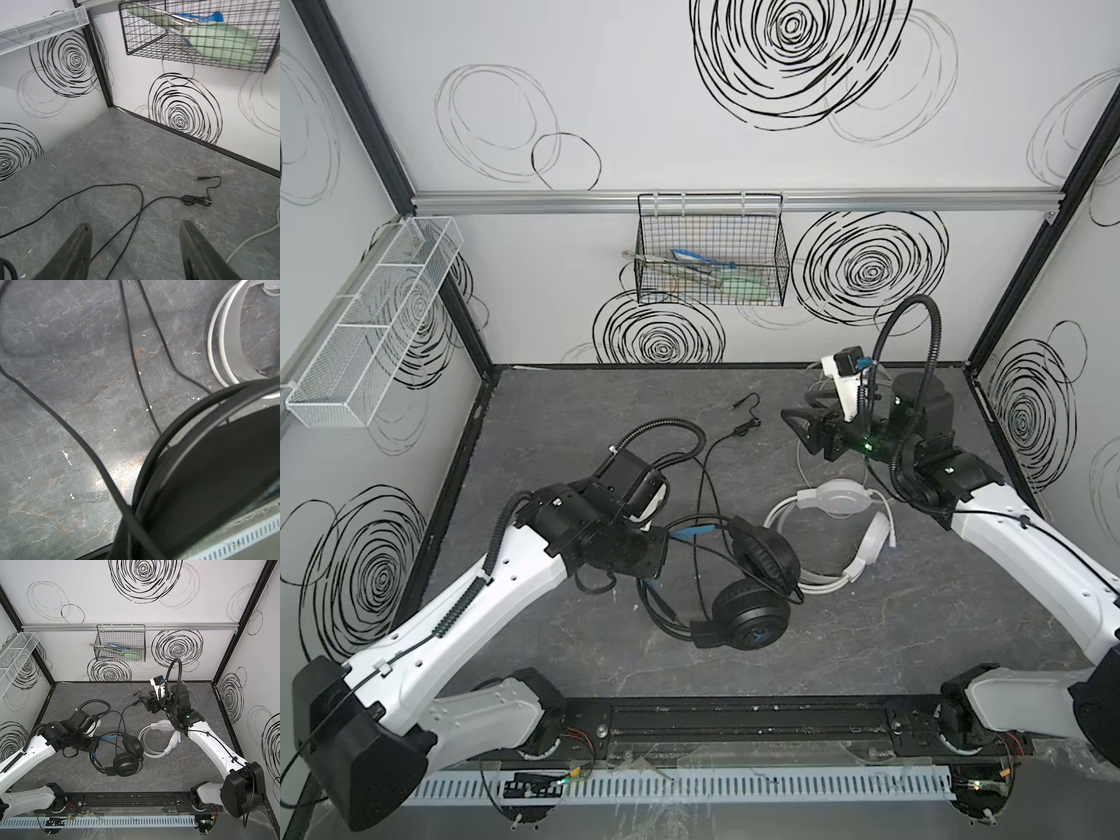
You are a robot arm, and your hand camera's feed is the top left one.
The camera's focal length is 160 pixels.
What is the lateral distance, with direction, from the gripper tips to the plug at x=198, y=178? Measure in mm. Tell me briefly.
About 183 mm to the right.
